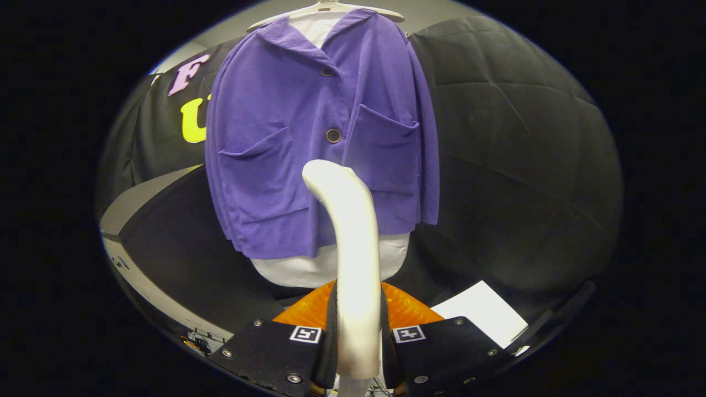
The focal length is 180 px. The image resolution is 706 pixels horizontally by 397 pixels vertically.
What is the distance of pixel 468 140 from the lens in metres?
0.56

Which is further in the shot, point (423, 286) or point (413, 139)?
point (423, 286)

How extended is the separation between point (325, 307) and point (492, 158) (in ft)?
2.18

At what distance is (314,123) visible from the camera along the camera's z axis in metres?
0.23

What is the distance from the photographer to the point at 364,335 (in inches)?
3.19

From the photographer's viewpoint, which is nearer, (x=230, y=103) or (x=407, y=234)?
(x=230, y=103)

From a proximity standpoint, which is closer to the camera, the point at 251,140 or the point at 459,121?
the point at 251,140

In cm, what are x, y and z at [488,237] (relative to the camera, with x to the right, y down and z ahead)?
(48.6, 13.7, 53.2)

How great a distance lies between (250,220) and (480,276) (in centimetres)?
80.4

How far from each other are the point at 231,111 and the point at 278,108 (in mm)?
86

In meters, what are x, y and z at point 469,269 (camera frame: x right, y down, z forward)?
(0.476, 0.313, 0.623)

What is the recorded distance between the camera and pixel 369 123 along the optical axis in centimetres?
22.2

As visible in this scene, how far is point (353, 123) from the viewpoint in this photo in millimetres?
222

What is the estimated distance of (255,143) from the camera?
228 mm

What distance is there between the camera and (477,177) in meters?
0.56

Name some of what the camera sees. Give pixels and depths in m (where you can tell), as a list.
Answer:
- white hanger (325, 8)
- white curved plastic garment steamer (353, 248)
- purple buttoned fabric jacket (276, 154): 0.246 m

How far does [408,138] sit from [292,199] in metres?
0.21

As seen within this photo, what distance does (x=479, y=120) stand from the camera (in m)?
0.47
